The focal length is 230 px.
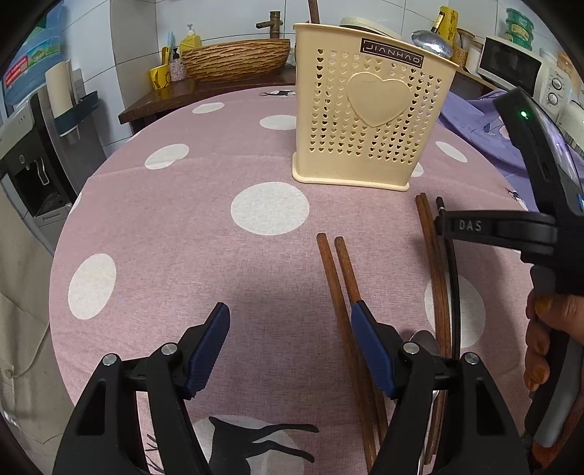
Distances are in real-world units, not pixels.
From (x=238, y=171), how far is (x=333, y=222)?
0.395 feet

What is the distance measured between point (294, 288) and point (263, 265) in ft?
0.095

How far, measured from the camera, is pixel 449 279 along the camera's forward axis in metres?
0.157

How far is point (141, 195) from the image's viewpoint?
20.9 cm

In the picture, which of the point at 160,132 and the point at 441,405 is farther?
the point at 160,132

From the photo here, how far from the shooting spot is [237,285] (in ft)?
0.496

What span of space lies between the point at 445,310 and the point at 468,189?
22.2cm

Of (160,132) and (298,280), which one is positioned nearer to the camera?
(298,280)

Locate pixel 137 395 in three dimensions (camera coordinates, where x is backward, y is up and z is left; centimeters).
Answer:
(-9.6, -9.8, 10.1)

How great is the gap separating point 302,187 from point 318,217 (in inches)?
1.72

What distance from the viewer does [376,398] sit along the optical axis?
106 millimetres

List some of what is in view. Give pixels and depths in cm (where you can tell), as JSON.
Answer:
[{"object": "dark wooden handle", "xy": [313, 11]}, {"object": "pink dotted worktop", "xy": [182, 238], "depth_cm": 17.5}, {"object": "spoon bowl", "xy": [432, 42]}]

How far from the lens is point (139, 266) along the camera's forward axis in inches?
6.12

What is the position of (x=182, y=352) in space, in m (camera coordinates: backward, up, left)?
(-0.071, -0.041, 0.042)

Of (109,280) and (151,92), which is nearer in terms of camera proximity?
(109,280)

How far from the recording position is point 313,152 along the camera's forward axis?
0.195 meters

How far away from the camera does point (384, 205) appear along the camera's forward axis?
207 millimetres

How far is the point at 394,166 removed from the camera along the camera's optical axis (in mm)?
201
